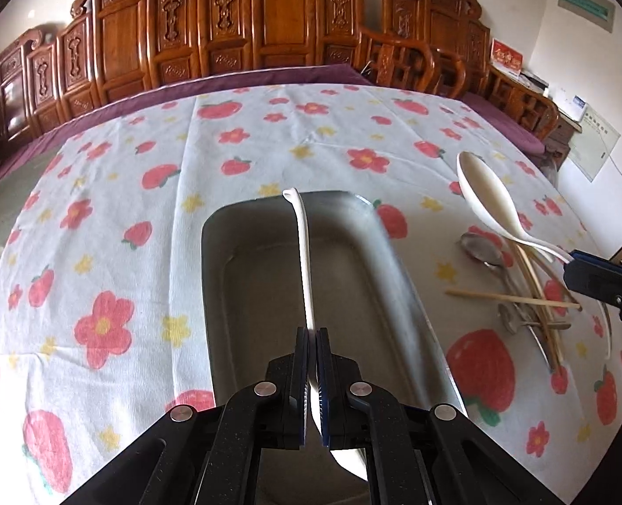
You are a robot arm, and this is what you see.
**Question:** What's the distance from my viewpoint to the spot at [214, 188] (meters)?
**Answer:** Approx. 0.273 m.

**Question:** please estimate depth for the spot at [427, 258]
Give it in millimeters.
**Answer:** Approx. 235 mm.

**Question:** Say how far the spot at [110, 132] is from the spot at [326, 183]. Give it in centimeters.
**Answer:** Approx. 43.8 cm.

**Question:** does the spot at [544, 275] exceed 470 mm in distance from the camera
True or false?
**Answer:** False.

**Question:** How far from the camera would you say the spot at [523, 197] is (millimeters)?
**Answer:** Approx. 330 mm.

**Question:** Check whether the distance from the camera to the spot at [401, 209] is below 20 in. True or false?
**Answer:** True.

